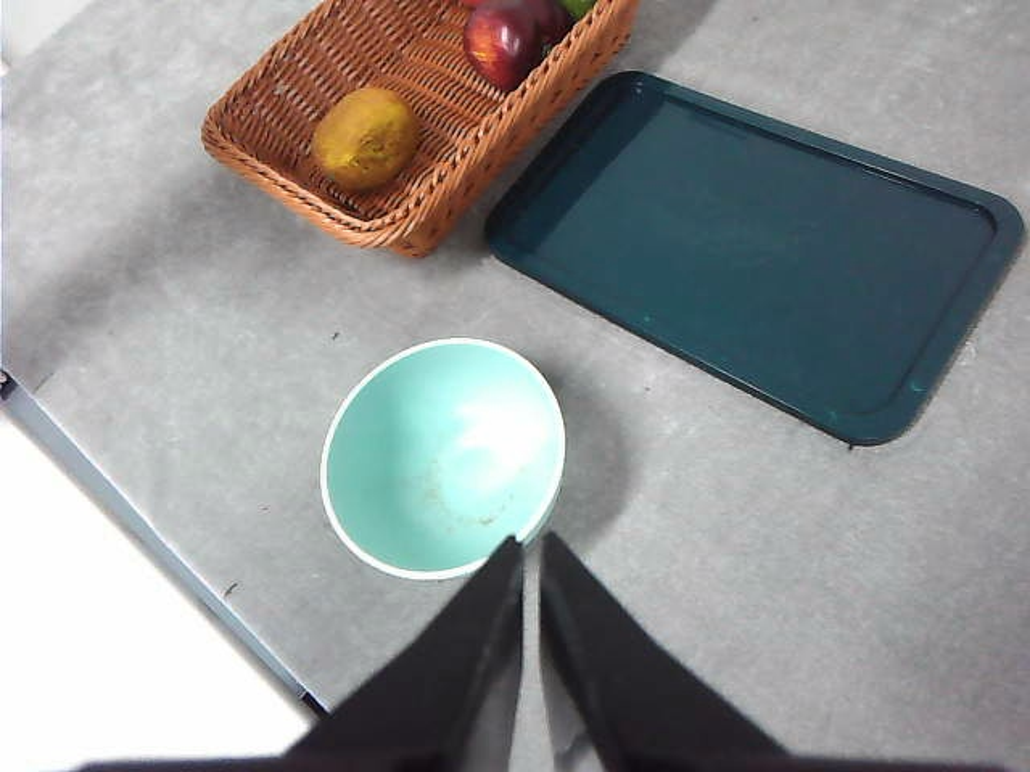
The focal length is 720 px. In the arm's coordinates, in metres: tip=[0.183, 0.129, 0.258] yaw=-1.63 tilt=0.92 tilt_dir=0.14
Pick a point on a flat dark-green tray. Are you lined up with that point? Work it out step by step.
Flat dark-green tray: at (755, 250)
Spot straight below the gripper: (663, 713)
Gap right in the picture ~ 0.074 m
Gap up in the picture ~ 0.236 m
Picture right, in the arm's axes = (cos(yaw), sin(yaw)) = (cos(-1.63), sin(-1.63)) = (-0.059, -0.998)
Picture up, in the arm's axes = (-sin(yaw), cos(yaw)) = (0.998, -0.059)
Move = gap right * picture right + gap up * picture up = 0.074 * (-0.059, -0.998) + 0.236 * (0.998, -0.059) = (0.231, -0.088) m
New position = tip + move = (0.183, 0.129) + (0.231, -0.088) = (0.414, 0.041) m
Distance to move = sqrt(0.231**2 + (-0.088)**2) = 0.247 m
Lined up (within 0.02 m)? 0.247 >= 0.02, so no
